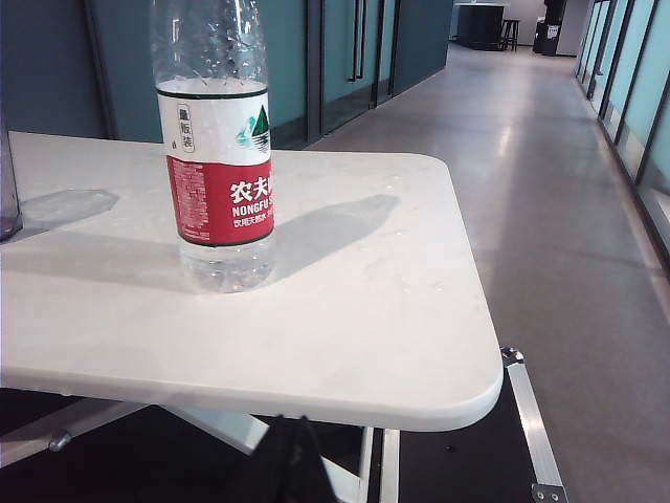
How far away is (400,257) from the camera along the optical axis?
0.370 metres

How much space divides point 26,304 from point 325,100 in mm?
3841

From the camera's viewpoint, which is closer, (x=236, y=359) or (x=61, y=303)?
(x=236, y=359)

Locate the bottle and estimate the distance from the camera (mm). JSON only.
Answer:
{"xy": [217, 157], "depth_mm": 271}

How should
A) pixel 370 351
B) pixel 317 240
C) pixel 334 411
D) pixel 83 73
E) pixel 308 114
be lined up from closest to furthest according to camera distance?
1. pixel 334 411
2. pixel 370 351
3. pixel 317 240
4. pixel 83 73
5. pixel 308 114

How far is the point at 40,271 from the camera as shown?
33.7 centimetres

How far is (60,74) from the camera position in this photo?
1712 mm

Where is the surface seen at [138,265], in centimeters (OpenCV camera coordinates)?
(-14.8, 1.1, 34.9)

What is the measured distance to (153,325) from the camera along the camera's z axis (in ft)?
0.934

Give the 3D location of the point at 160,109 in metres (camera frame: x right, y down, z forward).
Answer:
(-0.104, -0.081, 0.275)

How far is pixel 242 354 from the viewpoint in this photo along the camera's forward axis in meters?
0.262

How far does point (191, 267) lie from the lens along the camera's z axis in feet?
1.045

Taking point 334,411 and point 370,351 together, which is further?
point 370,351

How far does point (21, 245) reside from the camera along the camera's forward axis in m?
0.371

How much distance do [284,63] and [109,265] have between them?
3.188 metres

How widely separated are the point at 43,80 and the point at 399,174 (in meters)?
1.630

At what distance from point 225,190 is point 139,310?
9.4 centimetres

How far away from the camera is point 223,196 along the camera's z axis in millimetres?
282
